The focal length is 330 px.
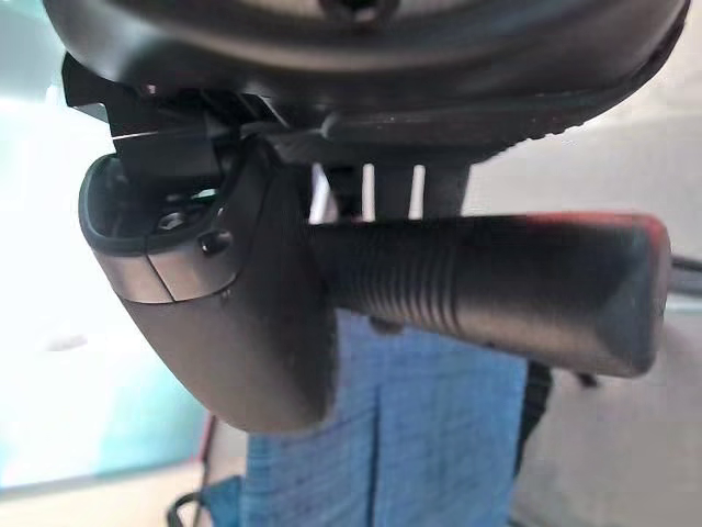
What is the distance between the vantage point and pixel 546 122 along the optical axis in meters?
0.055

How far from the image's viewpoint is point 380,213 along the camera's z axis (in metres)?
0.127

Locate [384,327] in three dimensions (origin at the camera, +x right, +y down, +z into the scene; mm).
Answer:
(14, 22, 134)

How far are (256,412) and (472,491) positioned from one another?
0.260 m

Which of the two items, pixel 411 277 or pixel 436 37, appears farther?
pixel 411 277

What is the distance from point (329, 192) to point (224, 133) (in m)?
0.076

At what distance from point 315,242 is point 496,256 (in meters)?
0.045

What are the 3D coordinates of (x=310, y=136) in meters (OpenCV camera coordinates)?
(-0.009, -0.031, 0.074)

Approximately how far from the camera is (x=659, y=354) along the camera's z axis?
1.797 feet

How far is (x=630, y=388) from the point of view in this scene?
0.574m

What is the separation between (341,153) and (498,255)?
46mm

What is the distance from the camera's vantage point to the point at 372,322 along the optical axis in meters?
0.129

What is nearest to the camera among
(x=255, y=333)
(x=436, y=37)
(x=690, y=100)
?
(x=436, y=37)

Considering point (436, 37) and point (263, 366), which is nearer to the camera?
point (436, 37)

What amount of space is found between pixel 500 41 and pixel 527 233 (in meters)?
0.034

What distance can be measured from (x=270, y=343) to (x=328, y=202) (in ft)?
0.256

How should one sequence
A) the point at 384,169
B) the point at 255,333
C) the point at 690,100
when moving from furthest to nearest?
the point at 690,100 → the point at 384,169 → the point at 255,333

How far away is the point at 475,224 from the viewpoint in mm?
69

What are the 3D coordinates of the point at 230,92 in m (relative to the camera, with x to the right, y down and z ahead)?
(-0.019, -0.030, 0.054)

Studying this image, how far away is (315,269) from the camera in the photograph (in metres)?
0.077

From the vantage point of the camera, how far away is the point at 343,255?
0.272 feet

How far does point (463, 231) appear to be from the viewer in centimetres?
6.9
